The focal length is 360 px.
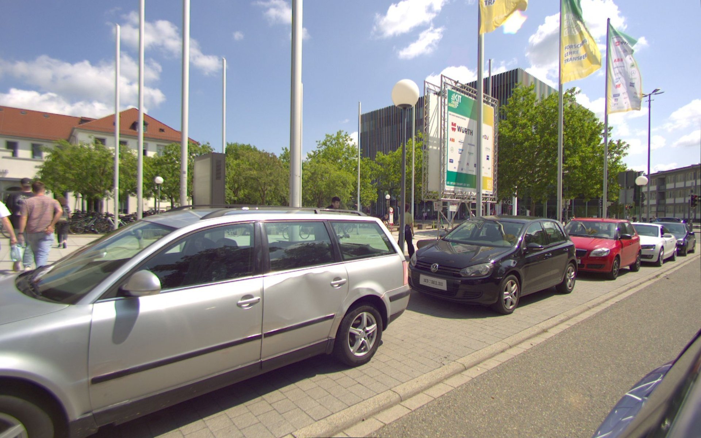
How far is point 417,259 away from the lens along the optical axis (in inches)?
242

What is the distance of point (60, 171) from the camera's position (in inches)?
756

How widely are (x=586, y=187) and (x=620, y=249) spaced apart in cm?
2371

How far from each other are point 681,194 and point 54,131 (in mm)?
119321

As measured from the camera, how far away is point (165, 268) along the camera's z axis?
3.74 meters

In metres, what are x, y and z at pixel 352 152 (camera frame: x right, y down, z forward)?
(1.02, -8.45, 50.98)

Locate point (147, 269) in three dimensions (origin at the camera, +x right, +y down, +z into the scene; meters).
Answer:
(-1.97, 0.53, 3.60)

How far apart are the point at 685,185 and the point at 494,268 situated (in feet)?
324

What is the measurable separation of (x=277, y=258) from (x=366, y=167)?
4455 cm

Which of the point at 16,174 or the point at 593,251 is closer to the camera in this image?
the point at 593,251

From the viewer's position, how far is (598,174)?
2641 cm

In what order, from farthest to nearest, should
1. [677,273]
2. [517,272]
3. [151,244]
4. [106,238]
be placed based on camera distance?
[677,273] → [517,272] → [106,238] → [151,244]

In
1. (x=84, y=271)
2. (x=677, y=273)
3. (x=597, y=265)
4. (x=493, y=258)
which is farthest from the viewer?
(x=677, y=273)

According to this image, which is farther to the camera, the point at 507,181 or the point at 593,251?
the point at 507,181

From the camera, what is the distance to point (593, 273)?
31.7 ft

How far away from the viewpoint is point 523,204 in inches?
3071

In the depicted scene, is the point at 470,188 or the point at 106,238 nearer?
the point at 106,238

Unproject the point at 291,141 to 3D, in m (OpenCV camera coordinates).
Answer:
(-0.80, -1.04, 5.37)

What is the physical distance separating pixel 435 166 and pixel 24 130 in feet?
220

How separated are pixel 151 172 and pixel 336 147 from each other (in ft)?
88.2

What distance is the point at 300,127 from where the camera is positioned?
5522 millimetres

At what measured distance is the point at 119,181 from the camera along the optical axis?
2031 centimetres

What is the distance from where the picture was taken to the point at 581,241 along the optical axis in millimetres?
9232
